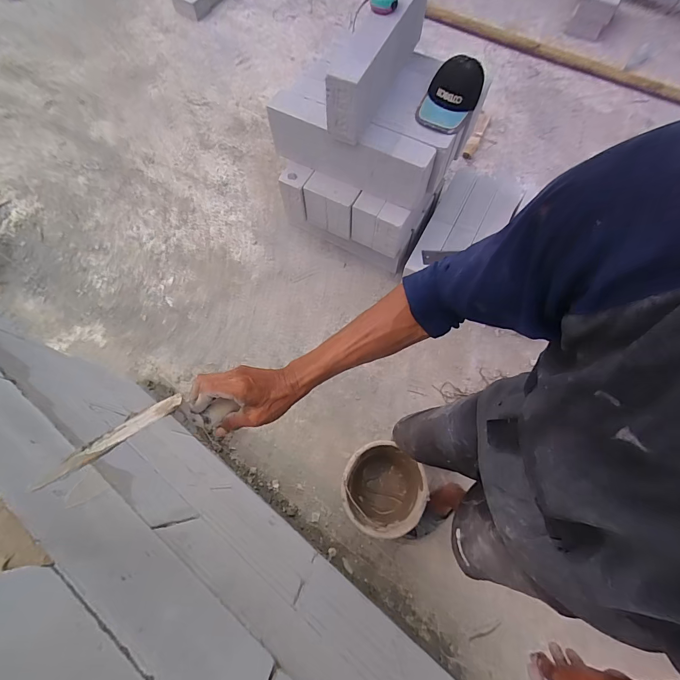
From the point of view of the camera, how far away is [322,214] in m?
1.45

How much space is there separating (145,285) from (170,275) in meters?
0.13

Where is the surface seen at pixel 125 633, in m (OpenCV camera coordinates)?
(-0.195, 0.268, 0.330)

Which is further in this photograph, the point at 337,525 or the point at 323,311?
the point at 323,311

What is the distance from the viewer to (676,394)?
0.19 meters

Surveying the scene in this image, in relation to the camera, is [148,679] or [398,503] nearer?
[148,679]

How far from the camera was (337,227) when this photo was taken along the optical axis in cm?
148.0

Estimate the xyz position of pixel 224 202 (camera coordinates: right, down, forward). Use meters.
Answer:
(-0.617, -0.733, 1.931)

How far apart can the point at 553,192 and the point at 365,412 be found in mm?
1284

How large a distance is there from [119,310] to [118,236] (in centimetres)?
45.4

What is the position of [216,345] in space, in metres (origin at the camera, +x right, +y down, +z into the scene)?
(-0.547, 0.025, 1.606)

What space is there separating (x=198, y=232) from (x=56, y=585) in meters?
1.79

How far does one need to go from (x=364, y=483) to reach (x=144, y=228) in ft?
5.47

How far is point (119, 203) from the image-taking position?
6.505ft

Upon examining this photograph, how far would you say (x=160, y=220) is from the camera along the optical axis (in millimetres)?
1920

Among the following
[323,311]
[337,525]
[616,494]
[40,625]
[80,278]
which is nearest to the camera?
[616,494]

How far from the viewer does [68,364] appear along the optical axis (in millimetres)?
968

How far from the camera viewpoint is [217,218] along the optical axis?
1892 millimetres

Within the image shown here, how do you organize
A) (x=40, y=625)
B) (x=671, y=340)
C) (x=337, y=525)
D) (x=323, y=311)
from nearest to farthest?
(x=671, y=340)
(x=40, y=625)
(x=337, y=525)
(x=323, y=311)

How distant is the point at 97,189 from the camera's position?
2.06m

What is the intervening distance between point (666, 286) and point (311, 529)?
53.31 inches

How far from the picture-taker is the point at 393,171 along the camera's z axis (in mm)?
1243

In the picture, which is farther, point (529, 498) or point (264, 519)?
point (264, 519)
